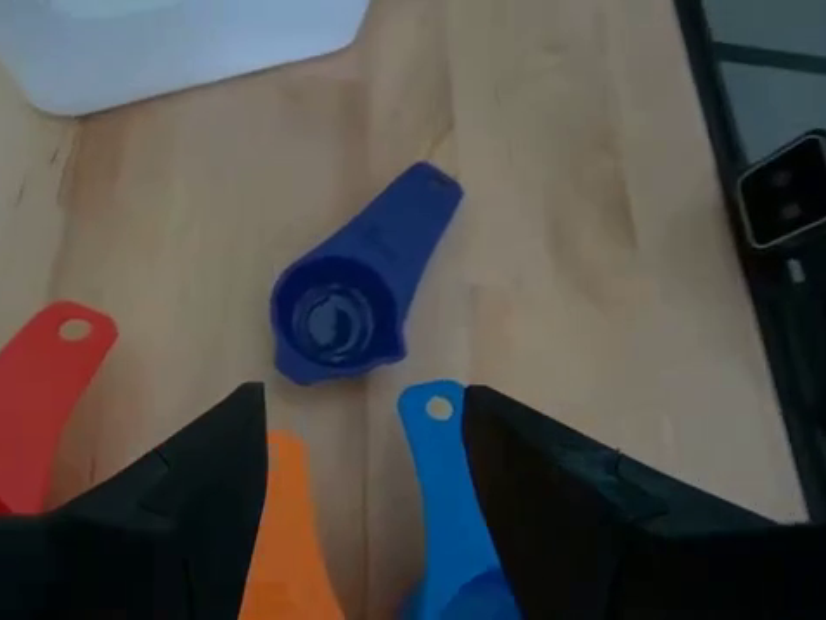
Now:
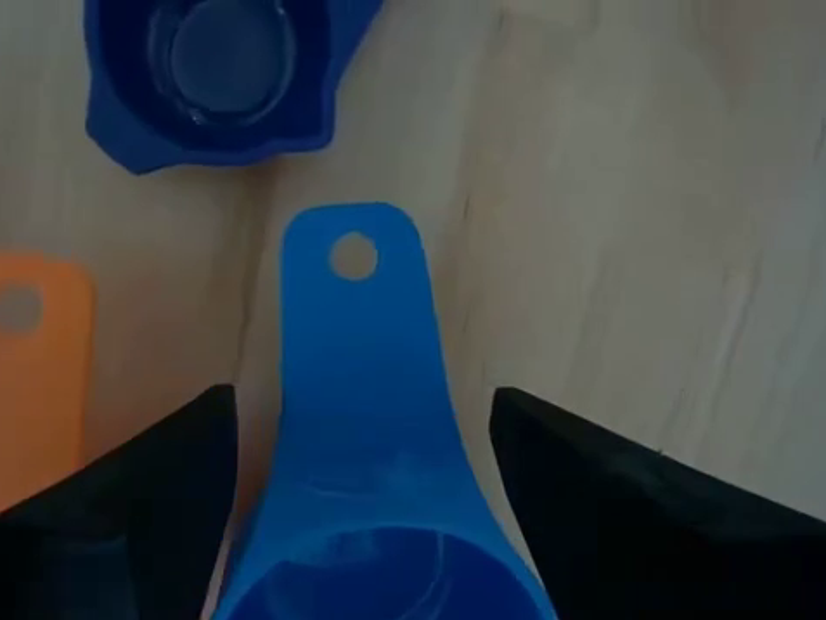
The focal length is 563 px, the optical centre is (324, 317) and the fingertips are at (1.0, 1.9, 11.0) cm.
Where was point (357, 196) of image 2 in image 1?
[433, 377]
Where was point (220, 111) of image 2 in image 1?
[336, 351]
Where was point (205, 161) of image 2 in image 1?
[339, 375]
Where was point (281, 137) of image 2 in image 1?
[378, 356]
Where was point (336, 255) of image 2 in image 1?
[430, 408]
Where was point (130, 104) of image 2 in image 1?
[294, 348]
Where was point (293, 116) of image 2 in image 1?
[381, 346]
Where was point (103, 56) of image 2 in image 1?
[278, 322]
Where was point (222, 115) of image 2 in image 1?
[338, 352]
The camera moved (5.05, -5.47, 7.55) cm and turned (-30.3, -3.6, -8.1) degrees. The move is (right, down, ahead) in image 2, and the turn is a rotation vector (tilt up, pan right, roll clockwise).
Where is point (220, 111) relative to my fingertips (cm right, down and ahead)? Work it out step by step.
Same point in image 1: (336, 351)
Lens distortion: small
Corrected for the turn = (336, 351) rotated by (30.3, 3.6, 8.1) degrees = (393, 37)
Parallax in x = 393 - 220 = 173 px
Pixels from centre = 393 - 324 = 69 px
Depth = (focal length * move right - pixels from centre * move ahead) / parallax = (563 * 5.05 - 69 * 7.55) / 173 = (2843.15 - 520.95) / 173 = 2322.2 / 173 = 13.4 cm
Right of the camera = (x - centre x) * depth / focal length = (220 - 324) * 13.4 / 563 = -2.5 cm
Down from the camera = (y - centre y) * depth / focal length = (111 - 317) * 13.4 / 563 = -4.9 cm
Offset = (right, down, depth) - fingertips = (-2.5, -4.9, 13.4) - (1.0, 1.9, 11.0) = (-3.5, -6.8, 2.4) cm
Would the fingertips close on that exact spot? no
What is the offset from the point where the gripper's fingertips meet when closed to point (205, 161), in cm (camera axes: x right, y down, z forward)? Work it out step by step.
Same point in image 1: (339, 375)
Lens distortion: small
Corrected for the turn = (339, 375) rotated by (30.3, 3.6, 8.1) degrees = (392, 67)
Parallax in x = 392 - 205 = 187 px
Pixels from centre = 392 - 324 = 68 px
Depth = (focal length * move right - pixels from centre * move ahead) / parallax = (563 * 5.05 - 68 * 7.55) / 187 = (2843.15 - 513.4) / 187 = 2329.75 / 187 = 12.5 cm
Right of the camera = (x - centre x) * depth / focal length = (205 - 324) * 12.5 / 563 = -2.6 cm
Down from the camera = (y - centre y) * depth / focal length = (161 - 317) * 12.5 / 563 = -3.5 cm
Offset = (right, down, depth) - fingertips = (-2.6, -3.5, 12.5) - (1.0, 1.9, 11.0) = (-3.6, -5.4, 1.5) cm
Would the fingertips close on that exact spot? no
